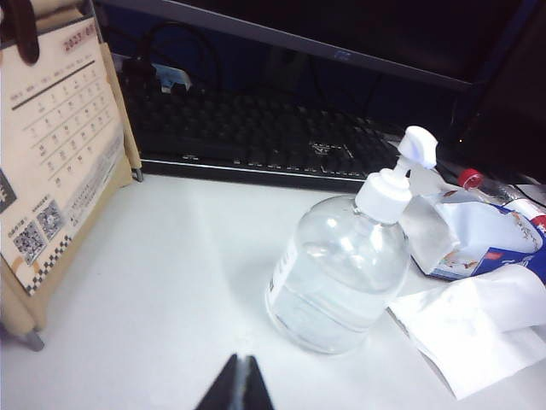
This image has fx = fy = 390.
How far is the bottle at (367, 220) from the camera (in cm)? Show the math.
Real span: about 16.3 cm
Edge pixels: (302, 345), (417, 127)
Span in pixels = sqrt((417 - 302)^2 + (345 - 127)^2) = 246 px
Depth = focal length * real span / span in pixels = 390 * 16.3 / 246 = 25.8 cm
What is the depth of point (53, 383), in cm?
20.5
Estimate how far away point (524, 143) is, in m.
0.681
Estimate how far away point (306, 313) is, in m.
0.256
